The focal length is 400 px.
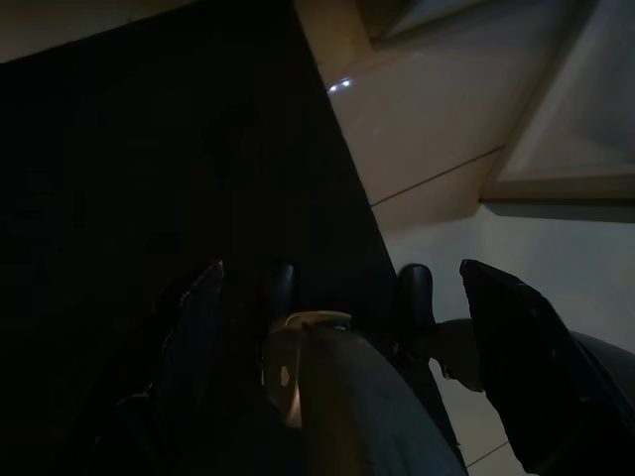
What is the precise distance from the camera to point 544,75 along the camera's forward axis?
28.61 inches

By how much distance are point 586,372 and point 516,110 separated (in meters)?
0.770

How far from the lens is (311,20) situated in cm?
63.9

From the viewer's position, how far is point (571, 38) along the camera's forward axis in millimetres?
707

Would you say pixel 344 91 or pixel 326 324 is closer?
pixel 326 324

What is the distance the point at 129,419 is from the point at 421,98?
713mm

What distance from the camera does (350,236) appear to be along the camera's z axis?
69.2 cm

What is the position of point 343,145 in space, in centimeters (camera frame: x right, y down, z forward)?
(4.4, -15.9, 67.8)

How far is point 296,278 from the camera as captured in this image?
666 millimetres

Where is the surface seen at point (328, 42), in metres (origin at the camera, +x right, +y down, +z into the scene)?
(0.018, -0.324, 0.650)

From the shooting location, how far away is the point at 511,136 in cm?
72.6

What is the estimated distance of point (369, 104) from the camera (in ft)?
2.220

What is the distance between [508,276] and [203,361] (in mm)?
75

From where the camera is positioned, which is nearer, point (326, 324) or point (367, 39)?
point (326, 324)

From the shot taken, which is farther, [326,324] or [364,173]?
[364,173]

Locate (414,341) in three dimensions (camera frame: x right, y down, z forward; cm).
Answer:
(16.4, 17.6, 67.5)

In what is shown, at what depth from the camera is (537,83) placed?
2.380 feet

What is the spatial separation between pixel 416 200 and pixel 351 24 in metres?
0.317

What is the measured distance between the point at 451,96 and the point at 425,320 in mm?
397

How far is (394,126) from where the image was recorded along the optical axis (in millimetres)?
688

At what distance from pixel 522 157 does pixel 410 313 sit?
0.348 metres
